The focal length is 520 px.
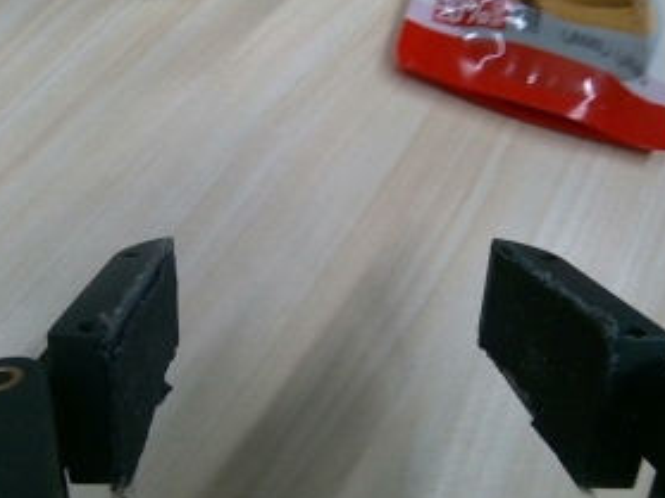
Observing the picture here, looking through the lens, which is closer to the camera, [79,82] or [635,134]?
[79,82]

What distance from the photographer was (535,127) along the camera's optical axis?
0.571ft

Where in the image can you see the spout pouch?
(544, 39)

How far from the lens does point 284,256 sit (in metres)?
0.14

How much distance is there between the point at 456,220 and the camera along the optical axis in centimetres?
15.5

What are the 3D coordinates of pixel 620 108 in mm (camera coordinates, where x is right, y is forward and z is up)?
(91, 172, 45)

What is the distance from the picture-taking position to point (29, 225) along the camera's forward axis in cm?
13.0

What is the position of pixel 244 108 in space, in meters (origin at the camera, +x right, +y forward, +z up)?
(-0.027, 0.155, 0.043)

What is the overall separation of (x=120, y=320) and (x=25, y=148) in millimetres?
101

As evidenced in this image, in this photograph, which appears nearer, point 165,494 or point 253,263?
point 165,494

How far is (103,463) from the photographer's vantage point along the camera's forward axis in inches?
2.41

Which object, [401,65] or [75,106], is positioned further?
[401,65]

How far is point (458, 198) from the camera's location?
15.8cm

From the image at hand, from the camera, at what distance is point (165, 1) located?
0.16 m

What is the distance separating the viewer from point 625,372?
2.72 inches

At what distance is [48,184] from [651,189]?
0.601 ft

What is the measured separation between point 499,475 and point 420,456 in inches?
0.79

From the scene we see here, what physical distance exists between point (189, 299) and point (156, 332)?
0.06 m
